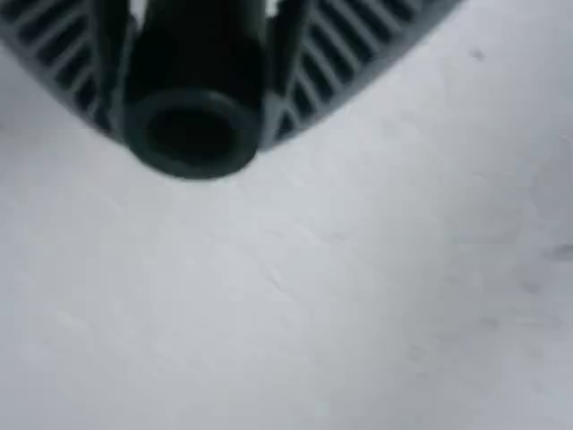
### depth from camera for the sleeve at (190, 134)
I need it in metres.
0.070 metres from the camera.

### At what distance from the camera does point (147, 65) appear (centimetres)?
The camera is 6.2 centimetres from point (147, 65).

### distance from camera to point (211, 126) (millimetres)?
70 millimetres.

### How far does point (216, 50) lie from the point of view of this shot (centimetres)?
It's about 6.3 centimetres away.

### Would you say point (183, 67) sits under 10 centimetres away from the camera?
yes

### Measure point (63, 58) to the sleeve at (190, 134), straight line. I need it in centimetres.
approx 2.1 centimetres

